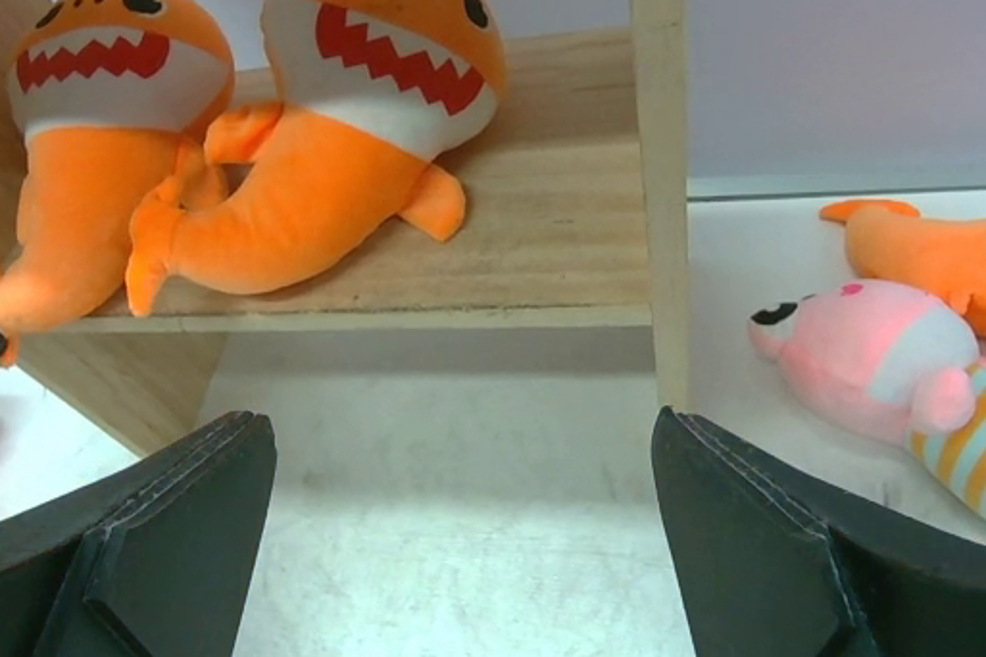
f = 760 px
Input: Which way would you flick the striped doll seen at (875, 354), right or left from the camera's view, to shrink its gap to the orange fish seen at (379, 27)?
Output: left
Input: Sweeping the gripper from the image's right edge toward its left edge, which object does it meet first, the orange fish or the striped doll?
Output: the striped doll
